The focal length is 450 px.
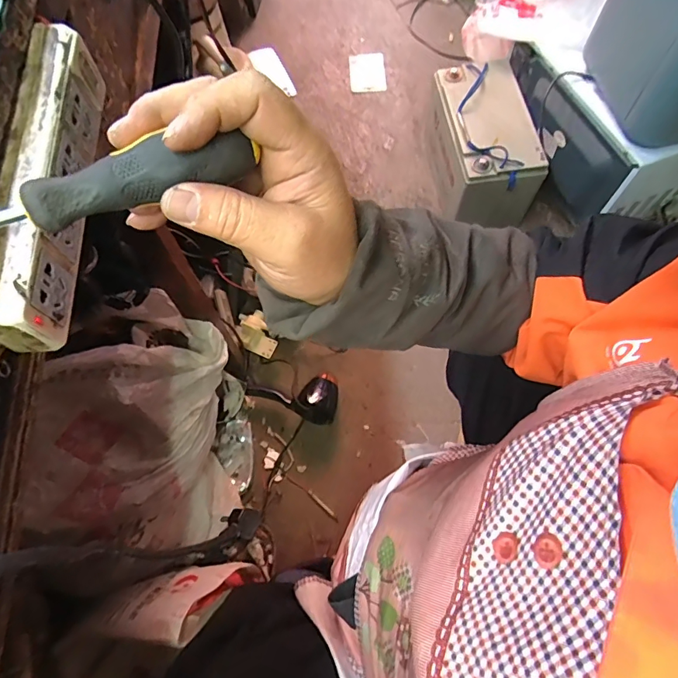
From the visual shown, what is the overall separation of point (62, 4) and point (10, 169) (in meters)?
0.22

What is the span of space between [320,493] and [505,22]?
1295 mm

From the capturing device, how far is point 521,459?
0.925 ft

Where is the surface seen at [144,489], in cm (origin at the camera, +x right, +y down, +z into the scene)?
(-29.6, 22.9, 68.7)

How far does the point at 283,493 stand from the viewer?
0.95 m

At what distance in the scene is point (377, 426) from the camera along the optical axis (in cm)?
101.4

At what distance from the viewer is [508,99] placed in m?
1.06

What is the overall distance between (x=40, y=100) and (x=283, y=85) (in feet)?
4.31

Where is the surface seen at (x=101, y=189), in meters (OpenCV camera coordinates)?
(-0.108, -0.068, 0.205)

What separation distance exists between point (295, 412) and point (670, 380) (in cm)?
81.0

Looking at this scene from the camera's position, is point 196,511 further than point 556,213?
No

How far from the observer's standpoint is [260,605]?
535mm

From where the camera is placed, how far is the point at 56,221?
205mm

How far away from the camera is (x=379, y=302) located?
291 millimetres

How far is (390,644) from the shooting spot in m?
0.37

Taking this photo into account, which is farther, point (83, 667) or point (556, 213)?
point (556, 213)

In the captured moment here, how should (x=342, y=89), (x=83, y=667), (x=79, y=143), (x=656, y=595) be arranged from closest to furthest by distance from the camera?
(x=656, y=595) < (x=79, y=143) < (x=83, y=667) < (x=342, y=89)

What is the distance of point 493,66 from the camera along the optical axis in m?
1.14

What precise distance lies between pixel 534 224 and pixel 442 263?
1.01 metres

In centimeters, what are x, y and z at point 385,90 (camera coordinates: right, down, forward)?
(14.7, -78.5, 142.8)

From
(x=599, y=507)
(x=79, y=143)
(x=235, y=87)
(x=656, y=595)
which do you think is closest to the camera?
(x=656, y=595)

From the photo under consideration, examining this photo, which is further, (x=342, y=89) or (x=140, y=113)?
(x=342, y=89)

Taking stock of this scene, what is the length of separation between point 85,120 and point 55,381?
0.47 m
